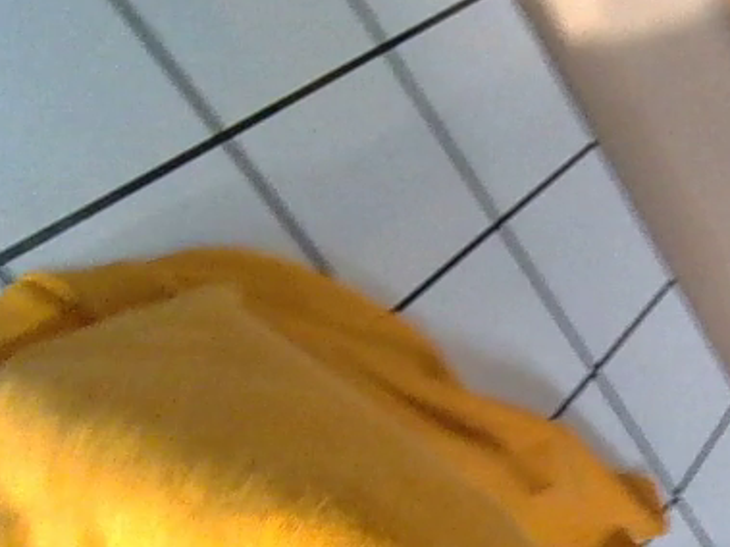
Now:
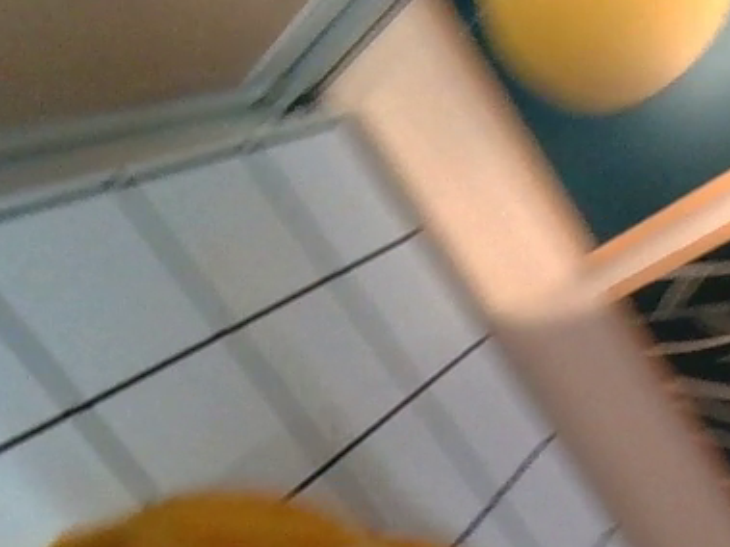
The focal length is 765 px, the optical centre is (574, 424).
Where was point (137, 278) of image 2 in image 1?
[84, 40]
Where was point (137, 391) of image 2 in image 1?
[93, 221]
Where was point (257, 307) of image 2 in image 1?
[272, 89]
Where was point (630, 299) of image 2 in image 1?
out of view
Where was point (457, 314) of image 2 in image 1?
[562, 103]
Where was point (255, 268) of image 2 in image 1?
[269, 28]
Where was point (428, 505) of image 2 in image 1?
[508, 374]
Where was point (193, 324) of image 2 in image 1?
[175, 116]
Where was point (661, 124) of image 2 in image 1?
out of view
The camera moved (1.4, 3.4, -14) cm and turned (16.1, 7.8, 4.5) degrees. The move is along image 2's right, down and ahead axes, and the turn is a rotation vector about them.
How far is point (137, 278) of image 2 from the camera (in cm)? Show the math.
Same point in image 1: (84, 40)
Lens distortion: small
Without the rotation = (84, 40) rotated by (-16.1, -7.8, -4.5) degrees = (-44, 299)
Parallax in x = -44 - 137 = -181 px
Pixels from centre = -44 - 574 = -618 px
Depth = (focal length · move right - pixels from centre · move ahead) / parallax = (765 · 1.4 - (-618) · (-14)) / (-181) = (1071 - 8652) / (-181) = -7581 / (-181) = 41.9 cm
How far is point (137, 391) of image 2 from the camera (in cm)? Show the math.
Same point in image 1: (93, 221)
Lens distortion: small
Without the rotation = (93, 221) rotated by (-16.1, -7.8, -4.5) degrees = (-57, 476)
Parallax in x = -57 - 137 = -194 px
Pixels from centre = -57 - 574 = -631 px
Depth = (focal length · move right - pixels from centre · move ahead) / parallax = (765 · 1.4 - (-631) · (-14)) / (-194) = (1071 - 8834) / (-194) = -7763 / (-194) = 40.0 cm
